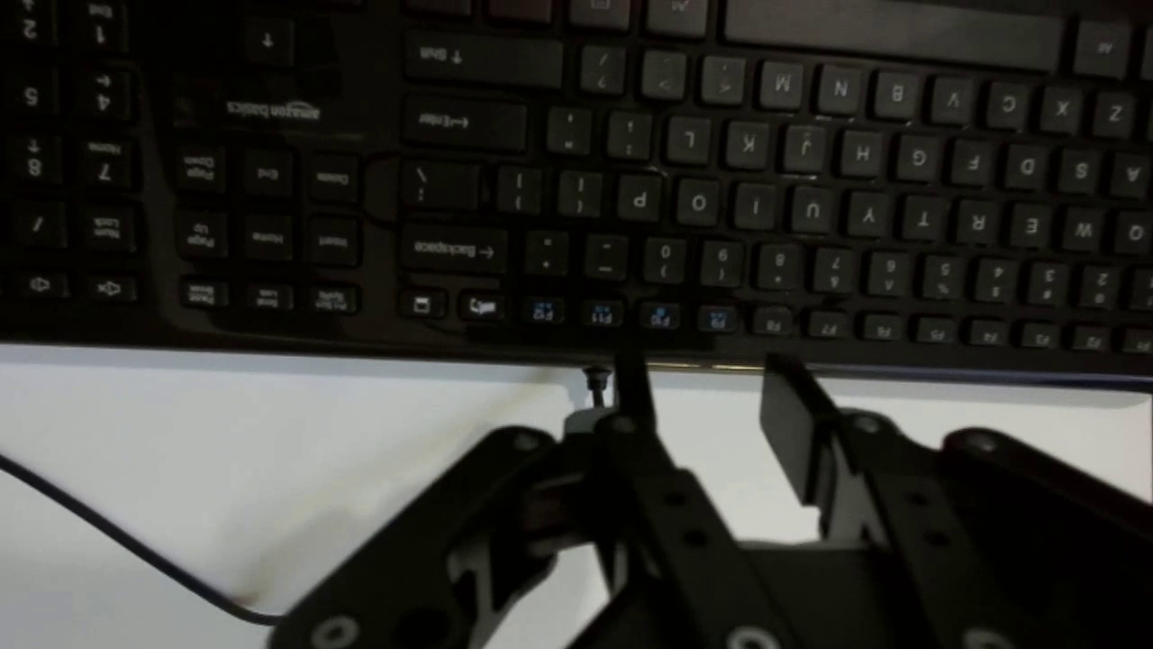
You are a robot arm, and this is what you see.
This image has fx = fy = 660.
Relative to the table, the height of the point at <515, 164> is 19mm.
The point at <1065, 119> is 16mm above the table.
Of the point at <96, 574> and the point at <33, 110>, the point at <96, 574> is lower.
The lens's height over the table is 229mm.
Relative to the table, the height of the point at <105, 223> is 22mm.
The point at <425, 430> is 0mm above the table.
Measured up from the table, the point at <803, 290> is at 18mm.
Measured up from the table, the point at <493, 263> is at 22mm.
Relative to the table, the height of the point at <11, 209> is 22mm.
